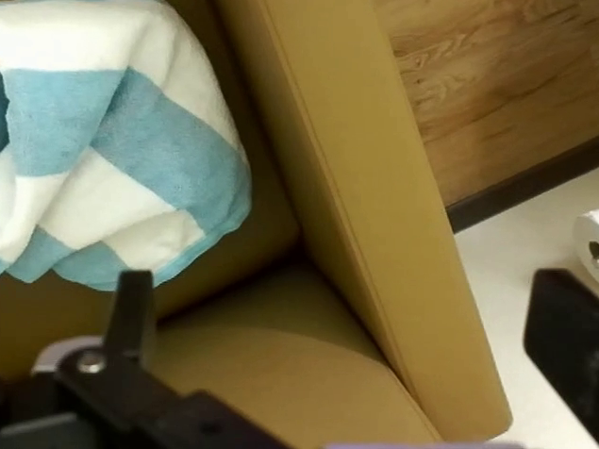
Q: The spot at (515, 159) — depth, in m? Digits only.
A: 1.508
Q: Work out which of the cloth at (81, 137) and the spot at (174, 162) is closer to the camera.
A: cloth at (81, 137)
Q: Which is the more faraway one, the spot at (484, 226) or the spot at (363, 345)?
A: spot at (484, 226)
